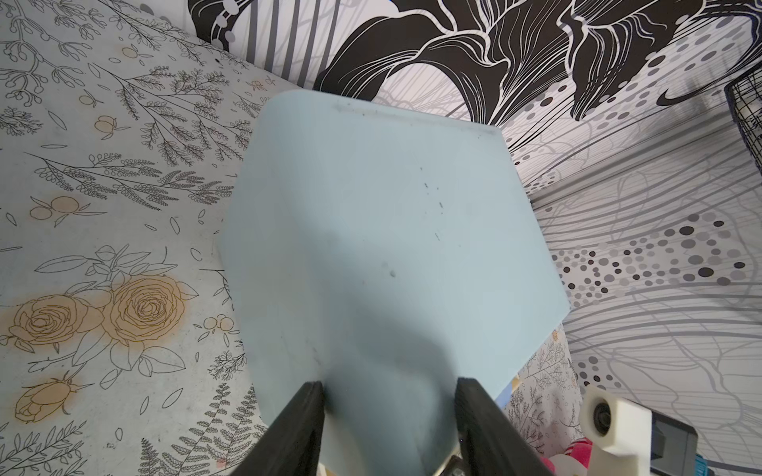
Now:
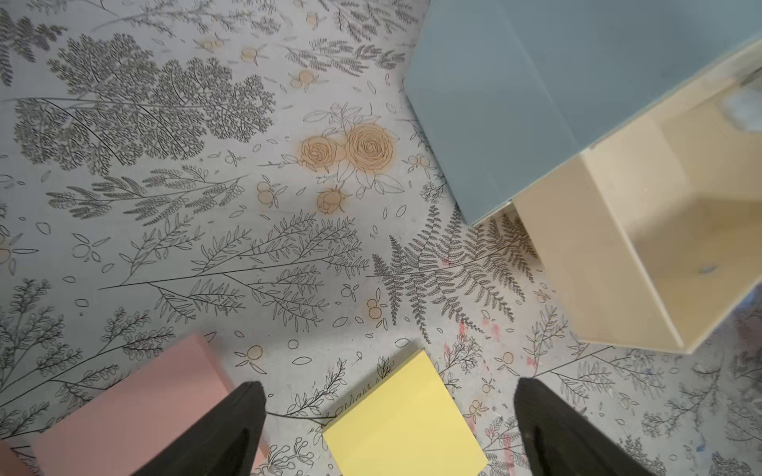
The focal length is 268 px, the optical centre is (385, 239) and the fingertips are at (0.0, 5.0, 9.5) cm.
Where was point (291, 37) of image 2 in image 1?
[56, 145]
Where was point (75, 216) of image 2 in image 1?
out of view
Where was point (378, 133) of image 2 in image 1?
[167, 287]
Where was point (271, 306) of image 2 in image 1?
out of view
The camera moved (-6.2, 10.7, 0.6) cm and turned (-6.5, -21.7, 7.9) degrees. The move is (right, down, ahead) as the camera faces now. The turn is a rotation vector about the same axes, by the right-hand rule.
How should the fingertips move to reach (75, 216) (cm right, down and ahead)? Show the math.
Same point in image 1: out of view, so can't triangulate
Estimated depth ≈ 16.3 cm
Right of the camera = (x − centre x) × depth / focal length = (75 − 385) × 16.3 / 268 = -18.9 cm
Down from the camera = (y − centre y) × depth / focal length = (216 − 239) × 16.3 / 268 = -1.4 cm
From the fingertips = (right, down, depth) − fingertips = (-18.9, -1.4, 16.3) − (0.0, 5.0, 9.5) = (-18.9, -6.4, 6.8) cm
Between the fingers? no
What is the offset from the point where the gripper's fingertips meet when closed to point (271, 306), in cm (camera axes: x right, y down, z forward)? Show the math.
Same point in image 1: out of view, so can't triangulate
Estimated depth ≈ 17.4 cm
Right of the camera ≈ -7.4 cm
Down from the camera ≈ 4.1 cm
From the fingertips = (right, down, depth) − fingertips = (-7.4, 4.1, 17.4) − (0.0, 5.0, 9.5) = (-7.4, -0.9, 7.9) cm
Between the fingers? no
